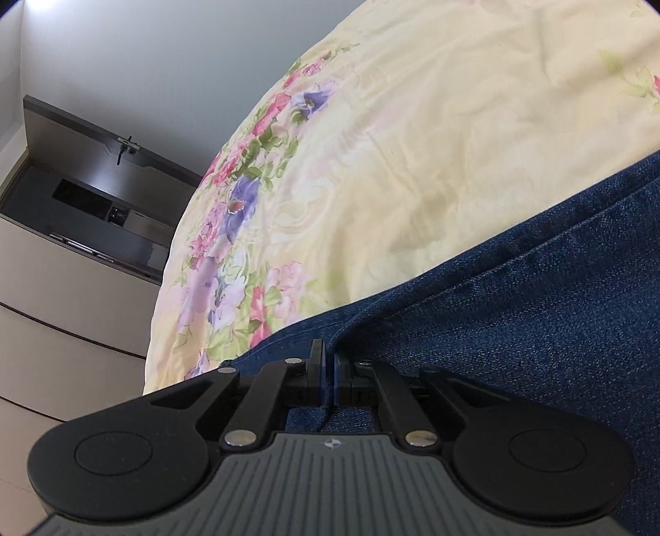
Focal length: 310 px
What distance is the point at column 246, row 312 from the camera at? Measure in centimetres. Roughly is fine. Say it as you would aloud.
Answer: thirty centimetres
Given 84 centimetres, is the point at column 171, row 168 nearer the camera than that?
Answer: no
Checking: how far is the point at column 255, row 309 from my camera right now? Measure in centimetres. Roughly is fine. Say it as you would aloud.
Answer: twenty-eight centimetres
